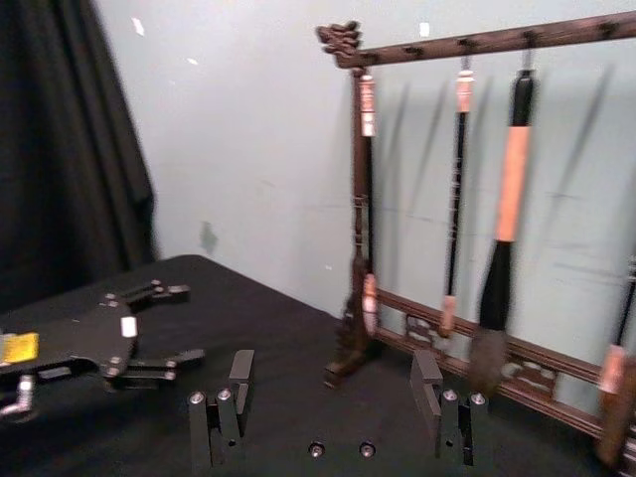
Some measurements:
Q1. At what distance from the camera does the surface at (461,136) appear in millimeters?
A1. The depth at the surface at (461,136) is 289mm.

Q2. Depth of the surface at (423,56) from the viewer in millimeters?
A2. From the lens, the surface at (423,56) is about 301mm away.

Q3. Tell me the distance from the viewpoint to the surface at (163,41). [millimeters]
A3. Looking through the camera, the surface at (163,41) is about 685mm away.

Q4. Report the depth value at the surface at (128,286). [millimeters]
A4. The range from the camera to the surface at (128,286) is 713mm.

